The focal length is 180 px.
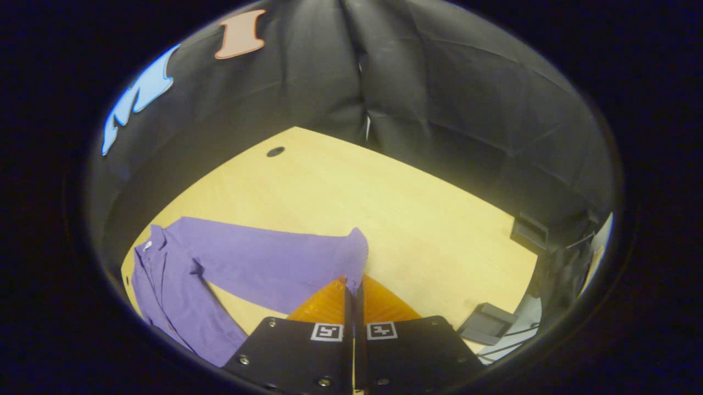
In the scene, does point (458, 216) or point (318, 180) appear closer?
point (458, 216)

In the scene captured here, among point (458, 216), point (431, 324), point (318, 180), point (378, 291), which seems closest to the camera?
point (431, 324)

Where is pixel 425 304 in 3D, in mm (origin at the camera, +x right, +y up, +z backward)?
(74, -117, -137)

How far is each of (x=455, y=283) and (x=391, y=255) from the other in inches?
3.29

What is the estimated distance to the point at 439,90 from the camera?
0.364 metres

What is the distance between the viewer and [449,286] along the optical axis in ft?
0.481

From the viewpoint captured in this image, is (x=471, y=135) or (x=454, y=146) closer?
(x=471, y=135)

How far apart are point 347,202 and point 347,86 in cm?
48.6

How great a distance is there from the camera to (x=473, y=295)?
131 millimetres

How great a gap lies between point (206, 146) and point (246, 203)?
0.296m

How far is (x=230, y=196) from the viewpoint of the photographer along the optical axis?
300 mm

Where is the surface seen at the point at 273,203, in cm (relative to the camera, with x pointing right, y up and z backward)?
(-12.9, -0.2, -27.0)

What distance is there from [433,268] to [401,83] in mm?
544

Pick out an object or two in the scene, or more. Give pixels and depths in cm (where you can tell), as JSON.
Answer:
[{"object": "purple shirt", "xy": [181, 285]}, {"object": "pale wooden table", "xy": [384, 197], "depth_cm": 25.1}]

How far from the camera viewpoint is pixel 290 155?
1.259ft

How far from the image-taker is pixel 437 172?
1.863ft

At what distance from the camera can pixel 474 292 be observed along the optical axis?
5.22 inches

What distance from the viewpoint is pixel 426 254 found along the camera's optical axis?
179 mm
